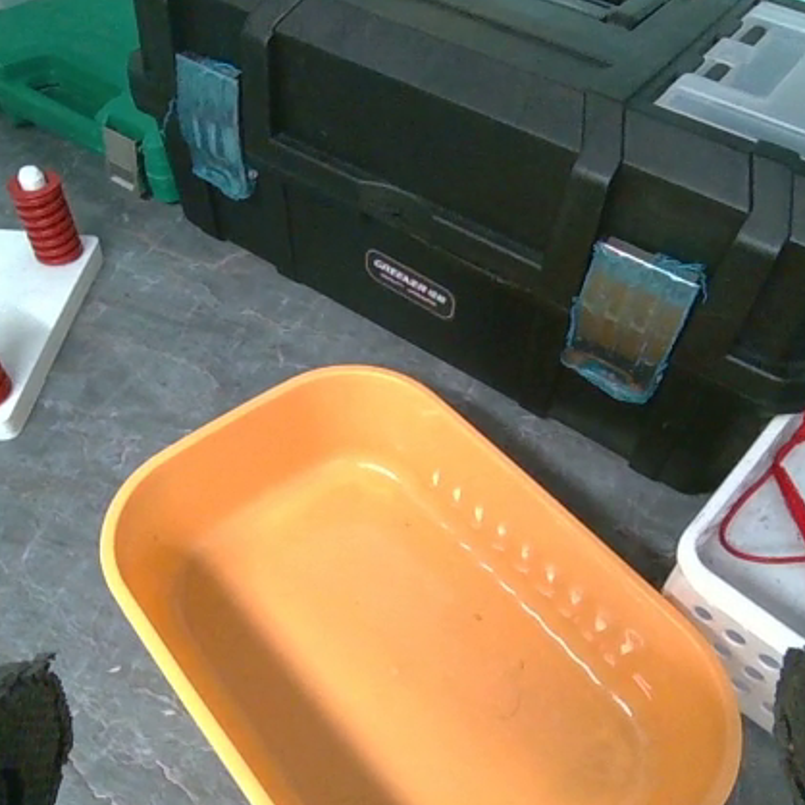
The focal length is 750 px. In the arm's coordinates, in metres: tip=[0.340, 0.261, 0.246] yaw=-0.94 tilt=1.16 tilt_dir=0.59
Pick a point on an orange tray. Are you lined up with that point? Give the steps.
Orange tray: pixel (418, 630)
Going straight down, the gripper lands: below the image
Error right in the image ≈ 0.024 m
Error up in the image ≈ 0.113 m
Image right, in the arm's axes = (cos(yaw), sin(yaw)) = (cos(-0.94), sin(-0.94)) = (0.590, -0.808)
Image up, in the arm's axes = (-sin(yaw), cos(yaw)) = (0.808, 0.590)
Move = error right · image right + error up · image up = 0.024 · (0.590, -0.808) + 0.113 · (0.808, 0.590) = (0.105, 0.047) m
Target = tip + move = (0.340, 0.261) + (0.105, 0.047) = (0.445, 0.308) m
Length of the move = √(0.105² + 0.047²) = 0.115 m
Lined up (within 0.02 m)? 0.115 ≥ 0.02, so no
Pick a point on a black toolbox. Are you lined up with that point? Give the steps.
Black toolbox: pixel (515, 187)
Going straight down, the gripper lands: below the image
Error right in the image ≈ 0.054 m
Error up in the image ≈ 0.254 m
Image right, in the arm's axes = (cos(yaw), sin(yaw)) = (cos(-0.94), sin(-0.94)) = (0.590, -0.808)
Image up, in the arm's axes = (-sin(yaw), cos(yaw)) = (0.808, 0.590)
Move = error right · image right + error up · image up = 0.054 · (0.590, -0.808) + 0.254 · (0.808, 0.590) = (0.237, 0.106) m
Target = tip + move = (0.340, 0.261) + (0.237, 0.106) = (0.577, 0.367) m
Length of the move = √(0.237² + 0.106²) = 0.260 m
Lined up (within 0.02 m)? 0.260 ≥ 0.02, so no
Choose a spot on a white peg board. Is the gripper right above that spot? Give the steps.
White peg board: pixel (29, 336)
Going straight down, the gripper lands: below the image
Error right in the image ≈ -0.201 m
Error up in the image ≈ 0.278 m
Image right, in the arm's axes = (cos(yaw), sin(yaw)) = (cos(-0.94), sin(-0.94)) = (0.590, -0.808)
Image up, in the arm's axes = (-sin(yaw), cos(yaw)) = (0.808, 0.590)
Move = error right · image right + error up · image up = -0.201 · (0.590, -0.808) + 0.278 · (0.808, 0.590) = (0.106, 0.326) m
Target = tip + move = (0.340, 0.261) + (0.106, 0.326) = (0.446, 0.587) m
Length of the move = √(0.106² + 0.326²) = 0.343 m
Lined up (within 0.02 m)? 0.343 ≥ 0.02, so no
